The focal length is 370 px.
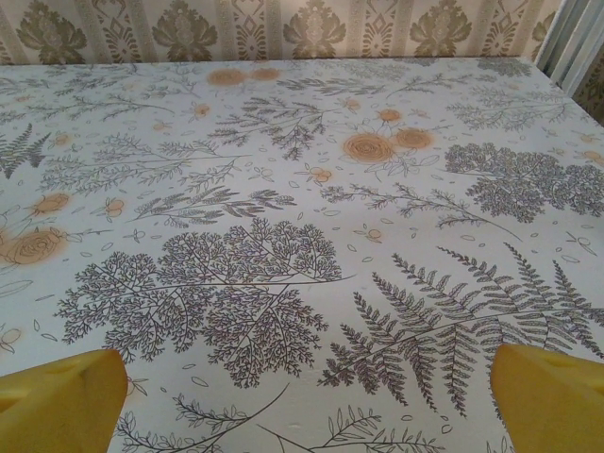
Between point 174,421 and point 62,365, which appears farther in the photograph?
point 174,421

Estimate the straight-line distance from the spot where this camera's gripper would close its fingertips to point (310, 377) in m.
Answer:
0.087

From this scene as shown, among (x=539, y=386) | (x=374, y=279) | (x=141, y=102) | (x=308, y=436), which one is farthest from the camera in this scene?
(x=141, y=102)

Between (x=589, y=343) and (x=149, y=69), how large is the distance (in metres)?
0.440

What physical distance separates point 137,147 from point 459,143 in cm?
26.3

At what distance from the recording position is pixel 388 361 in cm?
17.8

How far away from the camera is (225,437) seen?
0.155 meters

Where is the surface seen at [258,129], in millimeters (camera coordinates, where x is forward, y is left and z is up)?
(315, 40, 82)

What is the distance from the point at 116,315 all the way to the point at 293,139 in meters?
0.187

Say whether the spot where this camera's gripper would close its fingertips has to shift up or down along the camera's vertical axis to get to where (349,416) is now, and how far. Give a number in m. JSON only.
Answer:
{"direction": "down", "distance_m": 0.048}

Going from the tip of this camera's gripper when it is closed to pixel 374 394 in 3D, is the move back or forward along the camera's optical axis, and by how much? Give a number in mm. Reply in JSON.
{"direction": "forward", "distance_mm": 74}

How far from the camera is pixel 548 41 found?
417 millimetres

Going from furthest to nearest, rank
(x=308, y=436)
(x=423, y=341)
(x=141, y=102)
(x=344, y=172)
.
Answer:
(x=141, y=102) > (x=344, y=172) > (x=423, y=341) > (x=308, y=436)

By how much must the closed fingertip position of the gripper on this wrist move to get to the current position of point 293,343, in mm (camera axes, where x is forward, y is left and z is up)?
(91, 7, -23)

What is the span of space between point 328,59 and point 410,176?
0.692ft

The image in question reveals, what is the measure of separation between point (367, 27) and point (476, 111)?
0.159m

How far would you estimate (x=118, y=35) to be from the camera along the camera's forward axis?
1.296 ft

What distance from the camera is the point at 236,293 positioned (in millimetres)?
204

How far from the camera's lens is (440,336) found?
18.7 centimetres

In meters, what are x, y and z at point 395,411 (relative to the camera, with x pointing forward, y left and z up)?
(0.163, -0.040, -0.082)

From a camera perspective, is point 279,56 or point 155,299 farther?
point 279,56

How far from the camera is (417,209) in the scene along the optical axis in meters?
0.249

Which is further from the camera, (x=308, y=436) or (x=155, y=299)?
(x=155, y=299)

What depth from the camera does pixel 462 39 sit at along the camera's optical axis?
0.419m

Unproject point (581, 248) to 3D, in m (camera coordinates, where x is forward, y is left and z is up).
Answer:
(0.227, -0.173, -0.014)

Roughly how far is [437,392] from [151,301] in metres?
0.152

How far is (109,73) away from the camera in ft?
1.274
